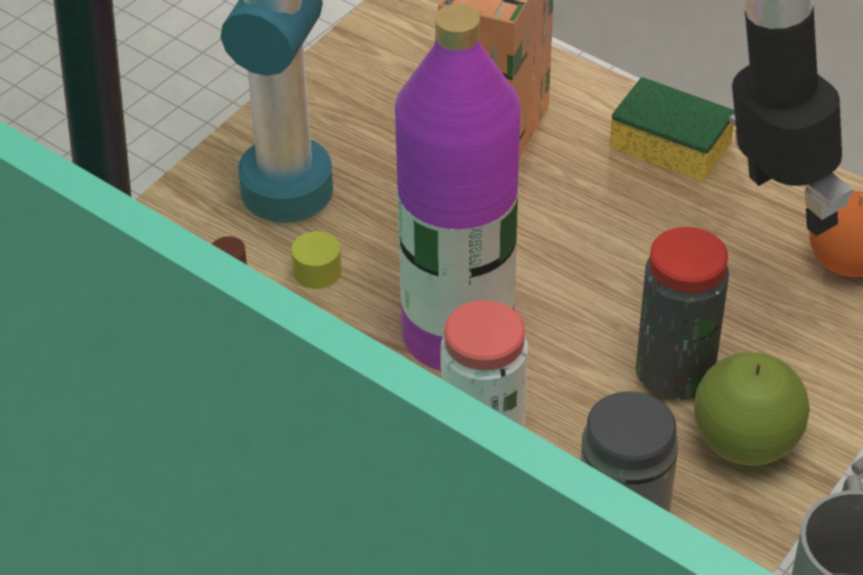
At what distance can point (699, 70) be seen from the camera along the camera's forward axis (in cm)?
283.4

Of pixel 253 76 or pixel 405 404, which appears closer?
pixel 405 404

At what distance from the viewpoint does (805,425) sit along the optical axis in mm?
1422

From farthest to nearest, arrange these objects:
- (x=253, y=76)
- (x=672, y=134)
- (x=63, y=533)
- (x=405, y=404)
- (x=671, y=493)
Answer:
(x=672, y=134)
(x=253, y=76)
(x=671, y=493)
(x=63, y=533)
(x=405, y=404)

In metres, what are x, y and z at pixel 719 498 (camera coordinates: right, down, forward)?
(0.209, 0.153, 1.429)

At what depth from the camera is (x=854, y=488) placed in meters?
1.331

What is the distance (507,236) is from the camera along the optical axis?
1.435m

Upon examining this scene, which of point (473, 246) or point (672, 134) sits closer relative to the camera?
point (473, 246)

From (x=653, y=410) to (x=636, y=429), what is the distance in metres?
0.021

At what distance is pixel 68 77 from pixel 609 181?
49.9 cm

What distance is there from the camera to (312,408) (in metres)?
0.958

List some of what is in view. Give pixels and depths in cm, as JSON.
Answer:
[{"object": "jar", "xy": [487, 357], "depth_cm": 137.9}, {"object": "mug", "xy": [832, 534], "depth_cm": 134.4}]

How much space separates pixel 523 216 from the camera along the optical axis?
163.4 cm

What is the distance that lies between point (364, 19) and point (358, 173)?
20.9cm

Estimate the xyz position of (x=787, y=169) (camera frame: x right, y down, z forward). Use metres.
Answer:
(0.252, -0.084, 1.397)

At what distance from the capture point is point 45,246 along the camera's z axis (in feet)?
3.414

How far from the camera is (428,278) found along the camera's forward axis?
1448 millimetres

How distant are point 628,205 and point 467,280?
251 millimetres
